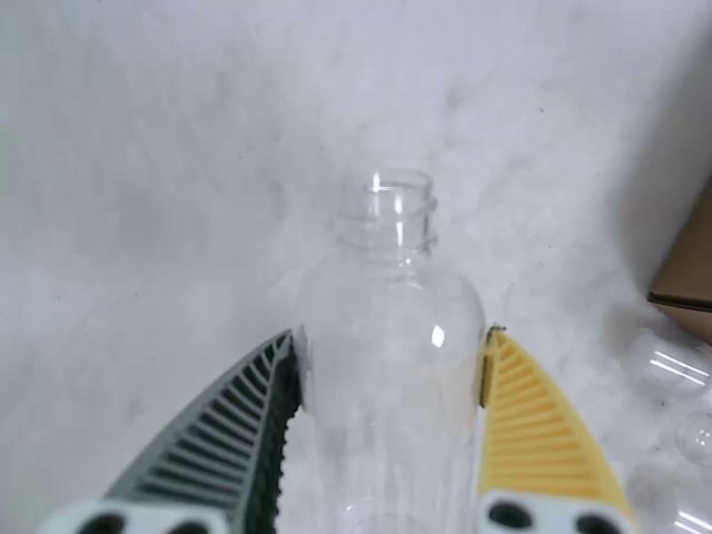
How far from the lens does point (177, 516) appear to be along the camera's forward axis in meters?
0.07

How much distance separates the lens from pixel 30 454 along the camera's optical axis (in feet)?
0.51

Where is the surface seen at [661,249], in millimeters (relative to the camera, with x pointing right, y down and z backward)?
(113, -8, -188)

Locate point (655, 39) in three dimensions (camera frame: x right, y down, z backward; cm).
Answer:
(11.1, -8.6, -18.7)

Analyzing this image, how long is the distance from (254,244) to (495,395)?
92mm

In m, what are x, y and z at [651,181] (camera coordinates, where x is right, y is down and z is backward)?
(0.109, -0.033, -0.187)

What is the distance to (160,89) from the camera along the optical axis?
15.9 centimetres

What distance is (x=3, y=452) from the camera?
0.15m

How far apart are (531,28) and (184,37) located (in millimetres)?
118

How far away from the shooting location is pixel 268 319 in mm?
166

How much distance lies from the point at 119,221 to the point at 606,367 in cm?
17.6

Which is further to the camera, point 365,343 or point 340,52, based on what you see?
point 340,52

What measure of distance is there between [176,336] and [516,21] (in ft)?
0.52

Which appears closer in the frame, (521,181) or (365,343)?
(365,343)

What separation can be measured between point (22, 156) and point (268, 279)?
0.273ft

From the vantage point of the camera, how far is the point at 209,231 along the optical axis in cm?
16.2

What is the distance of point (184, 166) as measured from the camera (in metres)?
0.16

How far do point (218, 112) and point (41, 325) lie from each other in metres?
0.09

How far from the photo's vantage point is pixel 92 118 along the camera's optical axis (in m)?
0.16

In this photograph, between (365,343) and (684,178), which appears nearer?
(365,343)

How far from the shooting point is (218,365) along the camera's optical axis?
164 mm
